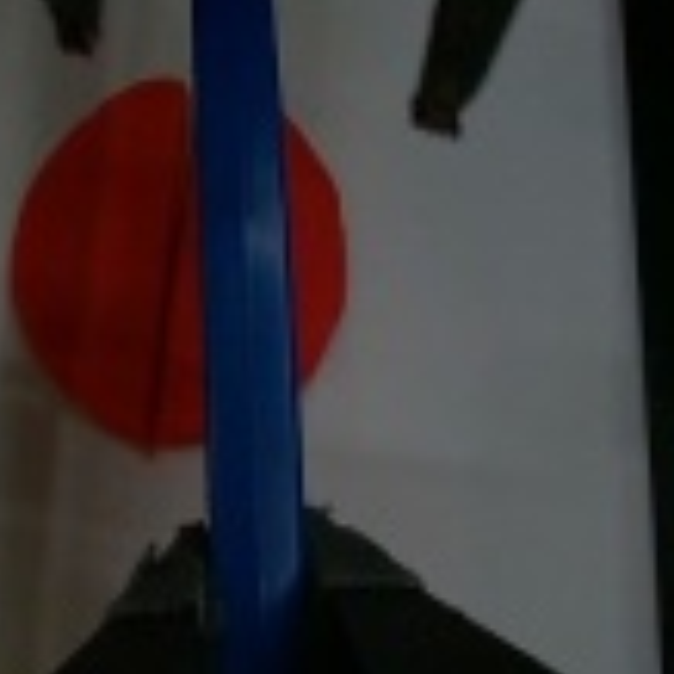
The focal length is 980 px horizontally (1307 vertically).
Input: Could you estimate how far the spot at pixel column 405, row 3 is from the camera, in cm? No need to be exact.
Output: About 36 cm.
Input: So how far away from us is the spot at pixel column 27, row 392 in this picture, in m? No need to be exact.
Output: About 0.28 m.
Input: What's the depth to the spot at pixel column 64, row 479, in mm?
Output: About 276 mm.
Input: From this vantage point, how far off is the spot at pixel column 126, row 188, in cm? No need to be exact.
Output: About 30 cm.
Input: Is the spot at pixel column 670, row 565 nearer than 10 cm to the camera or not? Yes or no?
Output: No.
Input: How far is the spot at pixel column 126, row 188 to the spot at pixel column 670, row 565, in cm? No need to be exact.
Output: About 18 cm.
